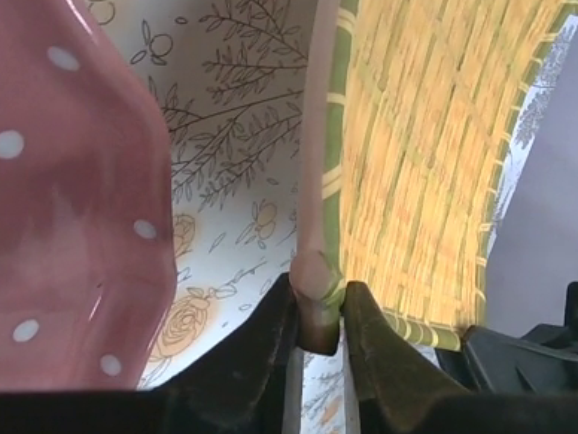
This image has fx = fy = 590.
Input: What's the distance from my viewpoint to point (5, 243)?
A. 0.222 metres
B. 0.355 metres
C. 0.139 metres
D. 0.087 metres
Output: C
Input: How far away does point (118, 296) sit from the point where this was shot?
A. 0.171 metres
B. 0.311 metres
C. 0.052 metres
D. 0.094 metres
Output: A
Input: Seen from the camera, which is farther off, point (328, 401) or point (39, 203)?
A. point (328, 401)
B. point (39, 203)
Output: A
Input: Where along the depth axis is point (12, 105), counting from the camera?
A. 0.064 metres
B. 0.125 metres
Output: B
